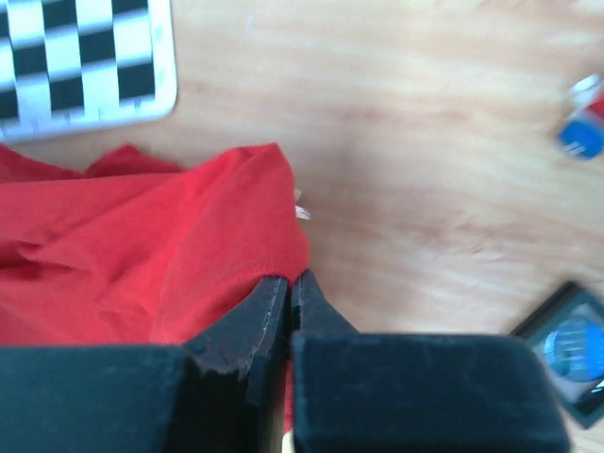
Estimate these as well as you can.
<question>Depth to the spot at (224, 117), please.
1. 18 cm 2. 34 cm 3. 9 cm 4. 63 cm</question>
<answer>2</answer>
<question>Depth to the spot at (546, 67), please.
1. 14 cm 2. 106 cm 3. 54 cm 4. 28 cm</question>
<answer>4</answer>
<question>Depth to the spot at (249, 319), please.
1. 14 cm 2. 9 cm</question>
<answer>2</answer>
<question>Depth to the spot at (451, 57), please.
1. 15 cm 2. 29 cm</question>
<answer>2</answer>
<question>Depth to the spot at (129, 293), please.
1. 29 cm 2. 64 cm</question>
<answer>1</answer>
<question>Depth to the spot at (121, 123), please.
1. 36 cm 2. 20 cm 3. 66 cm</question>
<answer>1</answer>
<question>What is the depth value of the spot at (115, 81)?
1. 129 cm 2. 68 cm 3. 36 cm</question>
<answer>3</answer>
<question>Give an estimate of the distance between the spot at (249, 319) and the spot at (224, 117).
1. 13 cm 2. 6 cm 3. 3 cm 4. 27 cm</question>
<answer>4</answer>
